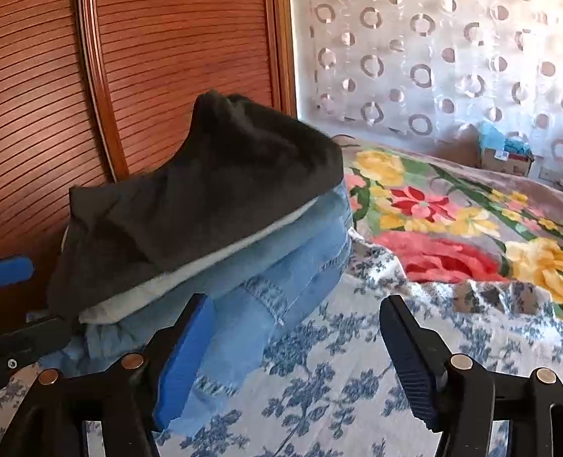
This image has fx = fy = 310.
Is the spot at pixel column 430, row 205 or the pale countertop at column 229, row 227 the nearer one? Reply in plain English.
This image doesn't seem to have a pale countertop in it.

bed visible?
yes

